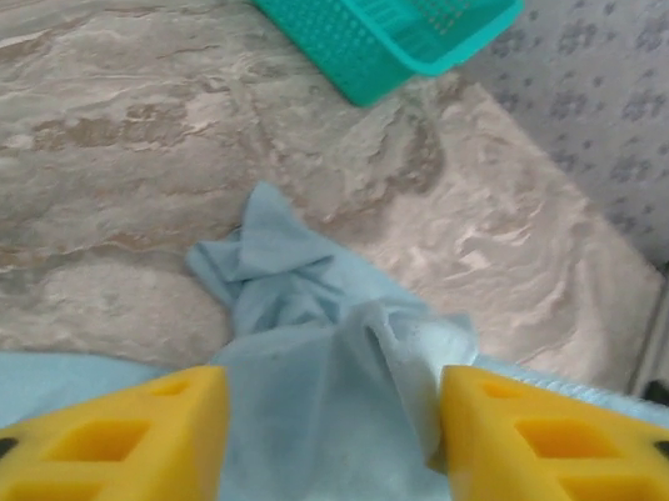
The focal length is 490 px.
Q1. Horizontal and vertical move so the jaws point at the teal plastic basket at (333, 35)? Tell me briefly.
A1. 0.0 cm right and 2.1 cm up, roughly.

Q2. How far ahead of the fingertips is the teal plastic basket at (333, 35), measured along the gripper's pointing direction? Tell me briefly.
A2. Around 41.6 cm forward.

